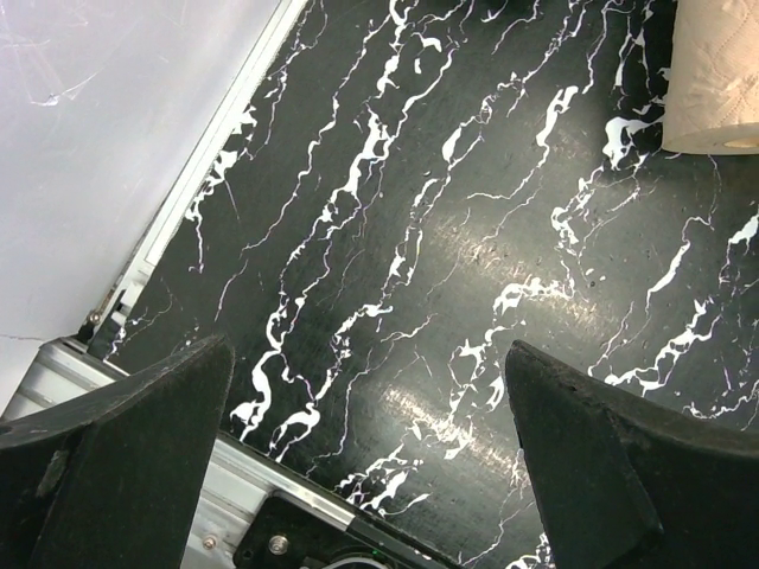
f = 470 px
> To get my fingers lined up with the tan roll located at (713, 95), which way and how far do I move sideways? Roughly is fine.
Right by 21 cm
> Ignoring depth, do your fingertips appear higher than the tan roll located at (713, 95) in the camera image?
No
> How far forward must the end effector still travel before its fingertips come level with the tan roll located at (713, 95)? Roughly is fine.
19 cm
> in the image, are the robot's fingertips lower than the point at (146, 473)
No
